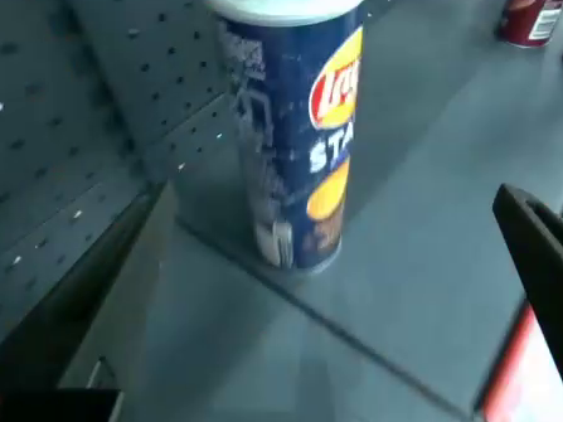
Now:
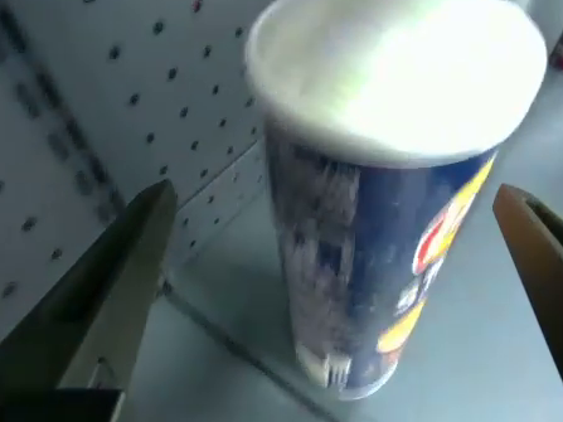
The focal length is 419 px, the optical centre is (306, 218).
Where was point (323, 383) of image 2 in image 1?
[276, 260]
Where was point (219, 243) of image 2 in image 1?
[202, 168]
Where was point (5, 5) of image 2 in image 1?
out of view
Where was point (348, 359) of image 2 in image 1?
[288, 224]
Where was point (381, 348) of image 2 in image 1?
[312, 211]
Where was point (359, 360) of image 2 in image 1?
[298, 227]
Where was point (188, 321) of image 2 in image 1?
[174, 223]
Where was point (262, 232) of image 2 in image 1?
[237, 160]
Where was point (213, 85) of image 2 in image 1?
[194, 31]
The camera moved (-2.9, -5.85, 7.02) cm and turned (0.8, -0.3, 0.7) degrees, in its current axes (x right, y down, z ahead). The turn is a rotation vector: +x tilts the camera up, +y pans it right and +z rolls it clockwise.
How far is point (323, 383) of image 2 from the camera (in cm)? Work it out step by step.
Match in image 1: (276, 260)
Lens distortion: small
Corrected for the turn = (276, 260) rotated by (-0.8, 0.3, -0.7) degrees = (279, 266)
Disparity in y = 266 - 383 = -117 px
Pixels from centre = 266 - 218 = 48 px
Depth = (focal length · move down - pixels from centre · move ahead) / disparity = (419 · (-5.85) - 48 · 7.02) / (-117) = (-2451.15 - 336.96) / (-117) = -2788.11 / (-117) = 23.8 cm
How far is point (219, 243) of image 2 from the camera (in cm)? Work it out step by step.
Match in image 1: (202, 168)
Lens distortion: small
Corrected for the turn = (202, 168) rotated by (-0.8, 0.3, -0.7) degrees = (204, 175)
Disparity in y = 175 - 243 = -68 px
Pixels from centre = 175 - 218 = -43 px
Depth = (focal length · move down - pixels from centre · move ahead) / disparity = (419 · (-5.85) - (-43) · 7.02) / (-68) = (-2451.15 - (-301.86)) / (-68) = -2149.29 / (-68) = 31.6 cm
